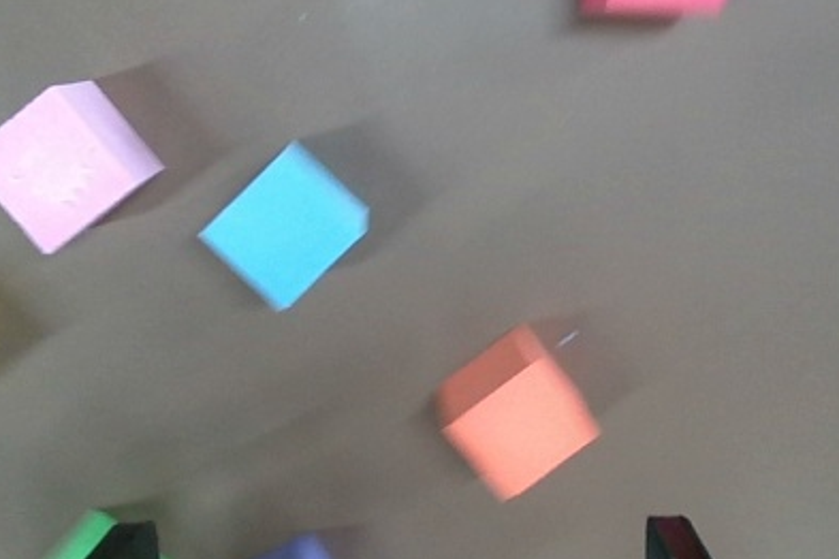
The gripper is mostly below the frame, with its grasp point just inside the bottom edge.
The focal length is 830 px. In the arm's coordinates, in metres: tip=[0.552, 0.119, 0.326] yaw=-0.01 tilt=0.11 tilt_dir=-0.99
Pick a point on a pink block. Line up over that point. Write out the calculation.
Pink block: at (65, 161)
Spot straight below the gripper: (398, 219)
Offset right in the image ~ -0.164 m
Offset up in the image ~ 0.046 m
Image right, in the arm's axes = (cos(yaw), sin(yaw)) = (cos(-0.01), sin(-0.01)) = (1.000, -0.010)
Image up, in the arm's axes = (-sin(yaw), cos(yaw)) = (0.010, 1.000)
Move = offset right * image right + offset up * image up = -0.164 * (1.000, -0.010) + 0.046 * (0.010, 1.000) = (-0.164, 0.048) m
Target = tip + move = (0.552, 0.119) + (-0.164, 0.048) = (0.388, 0.167) m
Length of the move = sqrt((-0.164)**2 + 0.048**2) = 0.171 m
Already lined up (within 0.02 m)? 0.171 >= 0.02, so no
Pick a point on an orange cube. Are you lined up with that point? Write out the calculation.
Orange cube: at (511, 410)
Spot straight below the gripper: (398, 219)
Offset right in the image ~ 0.059 m
Offset up in the image ~ -0.098 m
Image right, in the arm's axes = (cos(yaw), sin(yaw)) = (cos(-0.01), sin(-0.01)) = (1.000, -0.010)
Image up, in the arm's axes = (-sin(yaw), cos(yaw)) = (0.010, 1.000)
Move = offset right * image right + offset up * image up = 0.059 * (1.000, -0.010) + (-0.098) * (0.010, 1.000) = (0.058, -0.099) m
Target = tip + move = (0.552, 0.119) + (0.058, -0.099) = (0.610, 0.020) m
Length of the move = sqrt(0.058**2 + (-0.099)**2) = 0.115 m
Lined up (within 0.02 m)? 0.115 >= 0.02, so no
